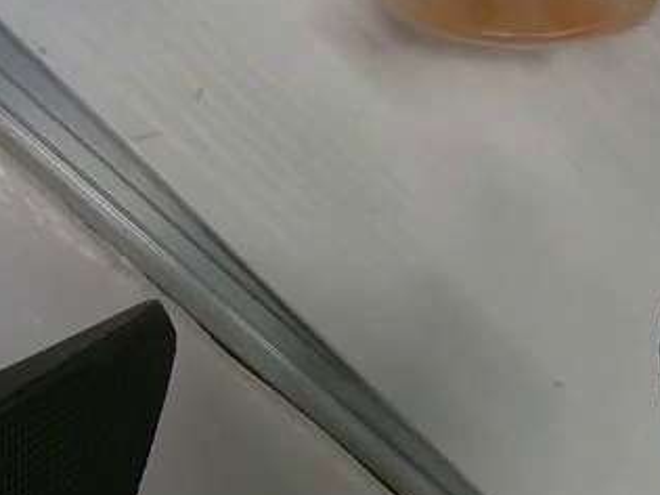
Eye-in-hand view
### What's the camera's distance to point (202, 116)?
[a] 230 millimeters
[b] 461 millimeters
a

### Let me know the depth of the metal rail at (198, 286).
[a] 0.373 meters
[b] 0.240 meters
b

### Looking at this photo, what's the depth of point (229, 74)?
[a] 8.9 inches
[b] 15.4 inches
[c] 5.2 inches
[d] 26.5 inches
a

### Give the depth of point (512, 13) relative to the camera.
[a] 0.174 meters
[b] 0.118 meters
a

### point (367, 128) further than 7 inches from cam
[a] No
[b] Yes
b

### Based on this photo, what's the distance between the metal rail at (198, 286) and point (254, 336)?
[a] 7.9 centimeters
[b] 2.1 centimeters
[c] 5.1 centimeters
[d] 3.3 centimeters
b

